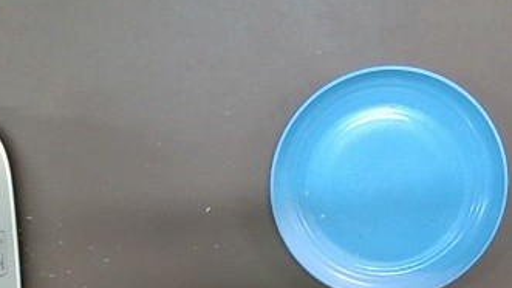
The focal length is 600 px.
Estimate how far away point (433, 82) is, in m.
0.486
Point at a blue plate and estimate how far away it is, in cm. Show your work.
Position in the image: (387, 178)
Edges: (271, 183), (506, 183)
Span in the image = 506 - 271 = 235 px
Actual span: about 19.8 cm
Distance from the camera = focal length * actual span / span in the image = 600 * 19.8 / 235 = 50.6 cm
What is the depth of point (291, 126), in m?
0.493
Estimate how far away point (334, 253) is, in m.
0.526
